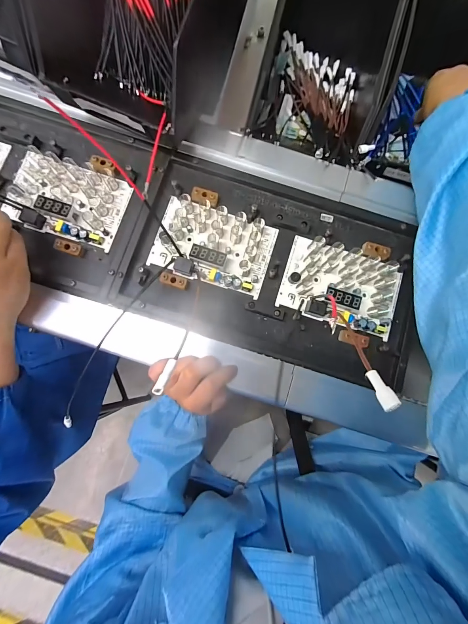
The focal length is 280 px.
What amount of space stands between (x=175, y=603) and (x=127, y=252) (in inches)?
12.21

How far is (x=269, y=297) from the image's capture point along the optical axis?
1.067 feet

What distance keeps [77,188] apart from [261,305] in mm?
262

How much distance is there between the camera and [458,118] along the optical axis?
26.1 centimetres

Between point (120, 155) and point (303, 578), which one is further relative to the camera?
point (120, 155)

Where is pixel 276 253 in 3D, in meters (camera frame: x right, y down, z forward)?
(0.052, -0.070, 0.333)

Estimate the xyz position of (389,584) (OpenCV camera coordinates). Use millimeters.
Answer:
(80, 140, 142)

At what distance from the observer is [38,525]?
0.946m

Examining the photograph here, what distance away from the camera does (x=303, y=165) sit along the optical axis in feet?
1.133

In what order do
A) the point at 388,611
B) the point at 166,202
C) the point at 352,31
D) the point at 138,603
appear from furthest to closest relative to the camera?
the point at 352,31, the point at 166,202, the point at 138,603, the point at 388,611

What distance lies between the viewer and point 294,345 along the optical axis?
12.50 inches

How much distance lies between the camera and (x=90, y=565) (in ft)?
0.996

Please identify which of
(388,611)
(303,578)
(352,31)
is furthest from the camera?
(352,31)

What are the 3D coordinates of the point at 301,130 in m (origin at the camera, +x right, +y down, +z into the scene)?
(0.105, -0.283, 0.433)

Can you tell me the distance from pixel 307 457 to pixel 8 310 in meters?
0.440

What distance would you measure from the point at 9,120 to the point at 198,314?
33.6 centimetres

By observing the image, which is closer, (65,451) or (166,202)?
(166,202)

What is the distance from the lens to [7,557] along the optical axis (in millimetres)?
897

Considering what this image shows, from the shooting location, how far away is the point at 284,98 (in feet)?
1.432

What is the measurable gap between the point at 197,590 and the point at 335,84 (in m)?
0.634

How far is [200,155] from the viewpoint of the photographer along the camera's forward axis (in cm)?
33.2

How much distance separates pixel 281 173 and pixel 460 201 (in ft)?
0.614

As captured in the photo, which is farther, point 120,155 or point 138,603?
point 120,155
